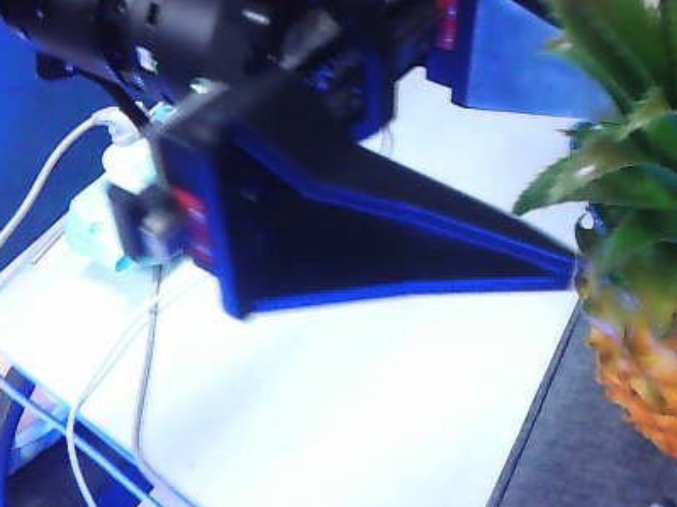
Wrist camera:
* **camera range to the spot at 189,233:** 18.6cm.
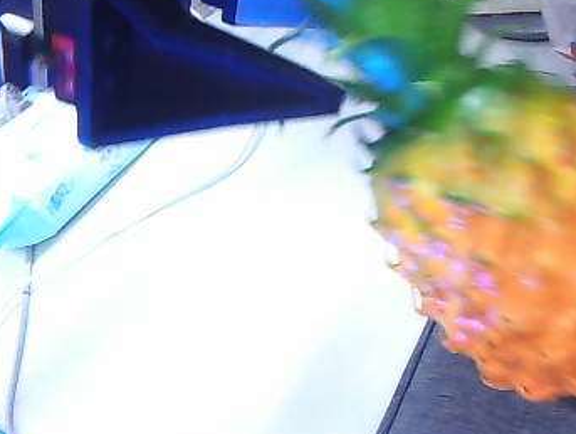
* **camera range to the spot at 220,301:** 49.2cm.
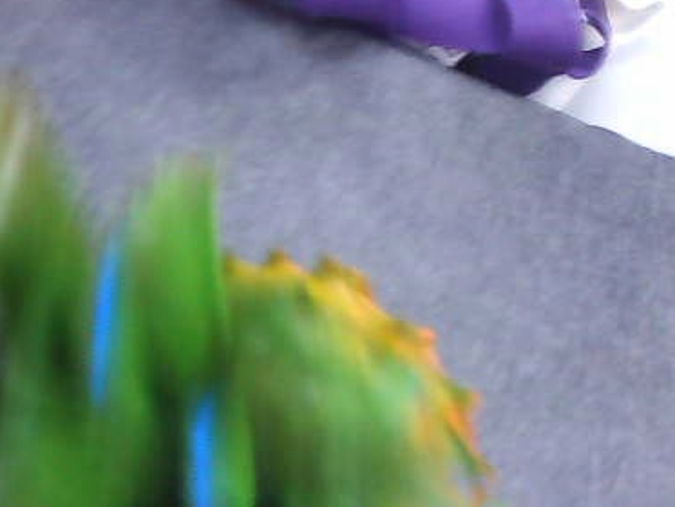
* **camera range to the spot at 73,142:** 29.3cm.
